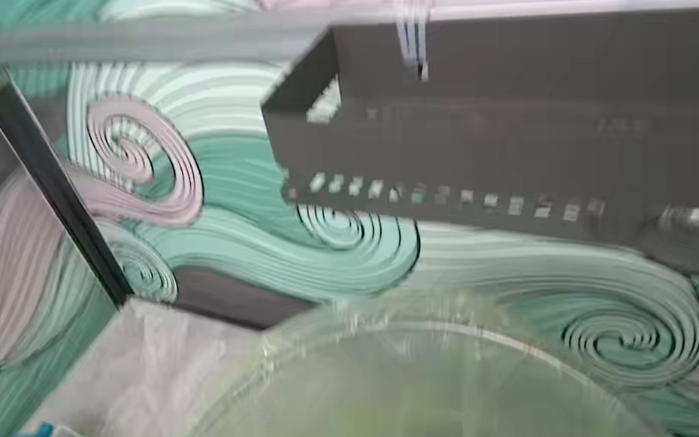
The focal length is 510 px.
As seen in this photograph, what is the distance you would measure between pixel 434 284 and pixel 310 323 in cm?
28.3

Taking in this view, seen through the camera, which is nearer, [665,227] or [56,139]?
[665,227]

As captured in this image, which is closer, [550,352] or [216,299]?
[550,352]

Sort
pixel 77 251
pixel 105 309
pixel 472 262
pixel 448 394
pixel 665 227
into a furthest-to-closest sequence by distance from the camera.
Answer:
pixel 105 309
pixel 77 251
pixel 472 262
pixel 448 394
pixel 665 227

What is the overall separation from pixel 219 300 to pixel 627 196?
598 millimetres

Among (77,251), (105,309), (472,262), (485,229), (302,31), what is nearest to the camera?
(485,229)

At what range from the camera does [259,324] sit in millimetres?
718

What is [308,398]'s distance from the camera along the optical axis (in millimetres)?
313

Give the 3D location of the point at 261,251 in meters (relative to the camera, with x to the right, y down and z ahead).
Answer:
(-0.112, 0.043, 0.643)

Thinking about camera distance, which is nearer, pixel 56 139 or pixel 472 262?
pixel 472 262

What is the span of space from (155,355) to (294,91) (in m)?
0.502

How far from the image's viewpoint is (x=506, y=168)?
264 mm

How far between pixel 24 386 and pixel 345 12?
66.9 centimetres

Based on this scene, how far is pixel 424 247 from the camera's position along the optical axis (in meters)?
0.541

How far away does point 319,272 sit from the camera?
0.623 metres

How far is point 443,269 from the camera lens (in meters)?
0.547

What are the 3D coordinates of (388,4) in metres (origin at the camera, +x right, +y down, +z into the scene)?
(0.026, -0.144, 0.406)

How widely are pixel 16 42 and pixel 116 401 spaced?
1.390 ft

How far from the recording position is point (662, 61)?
0.329m

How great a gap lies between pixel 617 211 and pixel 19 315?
29.25 inches

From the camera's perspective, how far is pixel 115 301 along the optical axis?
83.0cm

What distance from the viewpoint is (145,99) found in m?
0.565

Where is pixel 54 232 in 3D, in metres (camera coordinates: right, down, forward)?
(-0.440, 0.021, 0.724)
